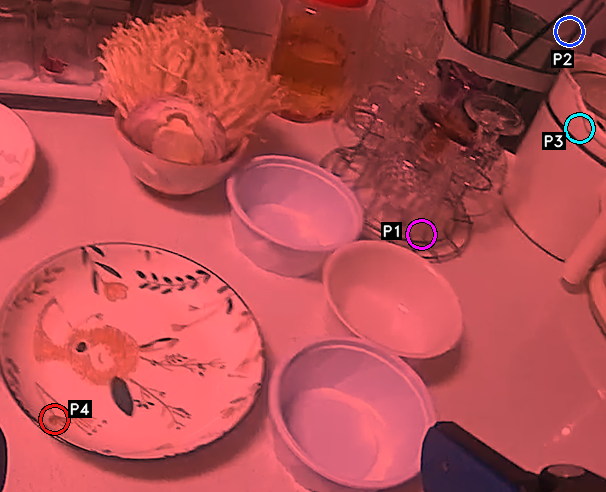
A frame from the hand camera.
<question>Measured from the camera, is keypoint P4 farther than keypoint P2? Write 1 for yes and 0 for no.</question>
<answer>0</answer>
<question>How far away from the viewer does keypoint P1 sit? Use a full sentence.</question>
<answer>Keypoint P1 lies at roughly 25.6in from the camera.</answer>
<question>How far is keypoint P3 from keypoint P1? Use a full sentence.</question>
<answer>Between keypoint P3 and keypoint P1, the distance is 7.9in.</answer>
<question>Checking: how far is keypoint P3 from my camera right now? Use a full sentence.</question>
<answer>Relative to the camera, keypoint P3 sits at a depth of 25.5in.</answer>
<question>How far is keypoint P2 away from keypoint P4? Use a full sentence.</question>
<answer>The segment joining keypoint P2 and keypoint P4 has a length of 30.3in.</answer>
